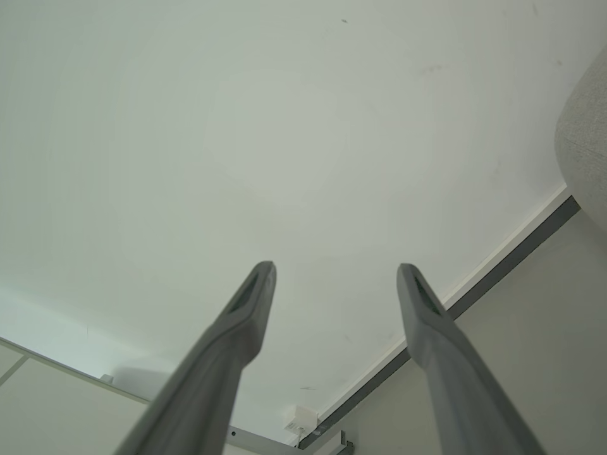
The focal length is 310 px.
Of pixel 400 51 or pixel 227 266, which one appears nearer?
pixel 400 51

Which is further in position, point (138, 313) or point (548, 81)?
point (138, 313)

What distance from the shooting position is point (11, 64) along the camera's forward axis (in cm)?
56.9

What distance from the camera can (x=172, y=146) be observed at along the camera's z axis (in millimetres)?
611

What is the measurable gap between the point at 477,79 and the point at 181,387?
58.6 centimetres

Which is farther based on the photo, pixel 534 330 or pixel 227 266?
pixel 227 266

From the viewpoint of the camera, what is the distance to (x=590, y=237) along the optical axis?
19.31 inches

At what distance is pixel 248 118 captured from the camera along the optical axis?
0.565m

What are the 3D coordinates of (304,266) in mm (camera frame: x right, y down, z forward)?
(3, 89, 702)

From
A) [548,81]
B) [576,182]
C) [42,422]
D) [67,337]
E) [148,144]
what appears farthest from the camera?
[67,337]

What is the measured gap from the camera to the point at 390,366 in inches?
32.02

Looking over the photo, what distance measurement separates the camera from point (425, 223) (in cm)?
61.1

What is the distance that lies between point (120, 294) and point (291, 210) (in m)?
0.511

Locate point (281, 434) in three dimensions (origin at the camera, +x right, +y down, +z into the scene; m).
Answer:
(-0.075, 0.699, 1.040)

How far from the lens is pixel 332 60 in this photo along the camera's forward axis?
0.499m

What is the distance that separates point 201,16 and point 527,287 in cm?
76.7

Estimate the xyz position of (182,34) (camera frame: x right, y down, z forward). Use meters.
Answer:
(-0.196, -0.314, 0.515)

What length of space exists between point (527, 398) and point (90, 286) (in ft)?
3.222

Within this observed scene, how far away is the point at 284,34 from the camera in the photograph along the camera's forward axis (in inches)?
19.36

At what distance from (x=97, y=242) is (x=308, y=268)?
1.598ft

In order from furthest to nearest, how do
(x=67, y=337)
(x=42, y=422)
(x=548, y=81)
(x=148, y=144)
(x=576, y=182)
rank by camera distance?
(x=67, y=337)
(x=42, y=422)
(x=148, y=144)
(x=548, y=81)
(x=576, y=182)

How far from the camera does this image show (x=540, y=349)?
0.485m

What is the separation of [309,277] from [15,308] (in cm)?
82.7
